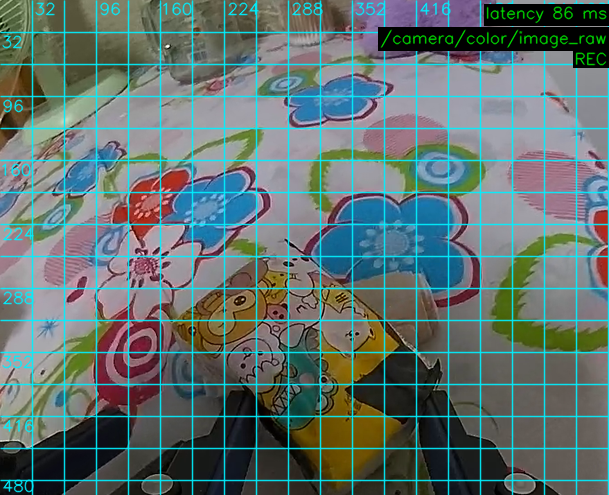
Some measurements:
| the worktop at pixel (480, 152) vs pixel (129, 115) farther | Pixel (129, 115) |
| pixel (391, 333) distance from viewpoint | 12 centimeters |
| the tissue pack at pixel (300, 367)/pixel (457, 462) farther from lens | The tissue pack at pixel (300, 367) |
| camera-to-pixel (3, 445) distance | 10 centimeters |
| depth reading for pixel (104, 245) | 25 centimeters |
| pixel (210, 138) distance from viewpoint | 32 centimeters |
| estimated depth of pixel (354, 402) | 10 centimeters |
